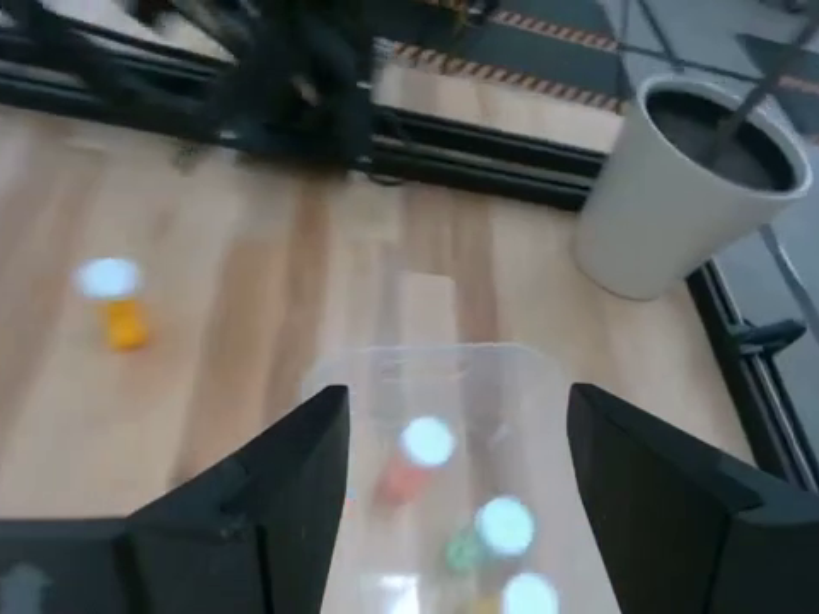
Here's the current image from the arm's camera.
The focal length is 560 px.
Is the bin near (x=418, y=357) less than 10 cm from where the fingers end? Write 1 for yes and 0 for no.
0

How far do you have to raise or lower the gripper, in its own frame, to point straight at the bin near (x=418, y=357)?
11.2 cm down

